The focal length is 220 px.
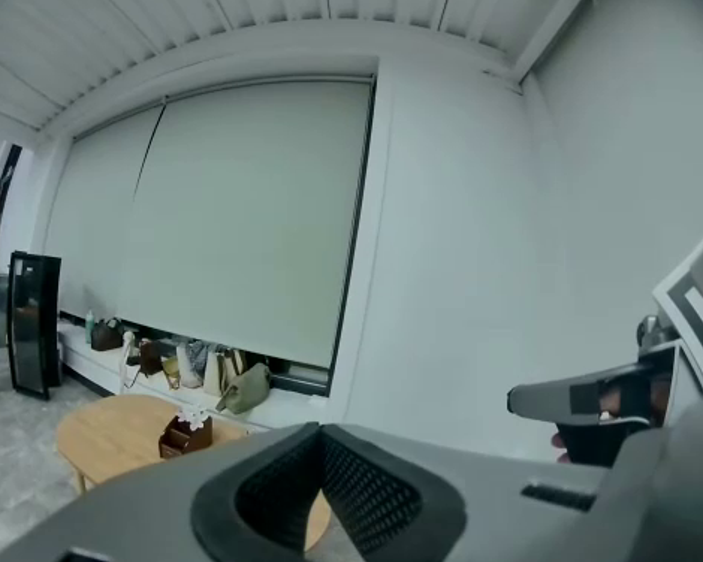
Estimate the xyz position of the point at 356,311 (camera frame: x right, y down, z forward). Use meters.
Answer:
(0.026, 0.141, 1.039)

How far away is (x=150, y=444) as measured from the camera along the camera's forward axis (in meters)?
0.431

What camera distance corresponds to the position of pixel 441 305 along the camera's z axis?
105.8 cm

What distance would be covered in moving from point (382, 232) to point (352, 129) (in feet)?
2.680

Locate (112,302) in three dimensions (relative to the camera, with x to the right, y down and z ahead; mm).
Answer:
(-1821, 92, 1185)

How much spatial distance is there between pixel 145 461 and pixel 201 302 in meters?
0.996

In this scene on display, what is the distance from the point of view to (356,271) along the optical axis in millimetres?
1062

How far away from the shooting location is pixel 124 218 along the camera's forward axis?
4.147 feet

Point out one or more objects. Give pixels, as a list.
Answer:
- table (111, 437)

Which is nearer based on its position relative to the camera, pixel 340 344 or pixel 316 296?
pixel 340 344

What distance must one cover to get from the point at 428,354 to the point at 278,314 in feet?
2.706

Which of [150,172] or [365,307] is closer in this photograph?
[365,307]

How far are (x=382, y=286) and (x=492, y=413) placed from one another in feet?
2.993

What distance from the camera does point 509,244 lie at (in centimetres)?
111.1

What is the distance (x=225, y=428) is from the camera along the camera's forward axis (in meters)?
0.659

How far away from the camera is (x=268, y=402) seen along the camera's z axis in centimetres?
105.6

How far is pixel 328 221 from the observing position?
129.8 cm

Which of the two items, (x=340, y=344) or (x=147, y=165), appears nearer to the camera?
(x=340, y=344)
